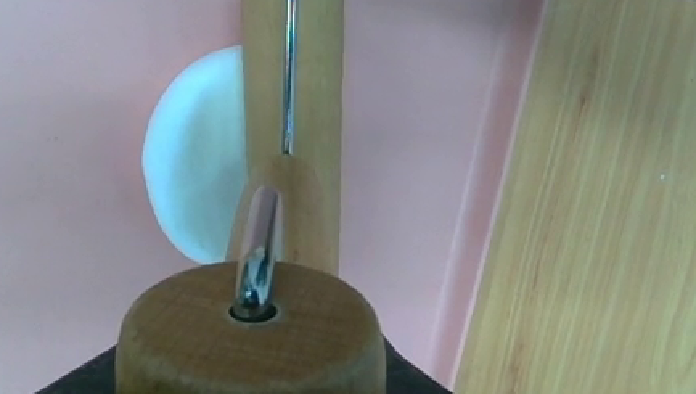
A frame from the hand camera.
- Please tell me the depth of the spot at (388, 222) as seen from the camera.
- About 27.5 cm.
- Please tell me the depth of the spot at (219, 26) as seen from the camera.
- About 22.5 cm.
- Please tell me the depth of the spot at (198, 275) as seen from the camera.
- About 9.8 cm.
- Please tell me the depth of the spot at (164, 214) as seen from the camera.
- About 23.5 cm.
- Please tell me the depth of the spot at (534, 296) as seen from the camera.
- About 32.3 cm.
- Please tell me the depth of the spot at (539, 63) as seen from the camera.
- About 28.7 cm.
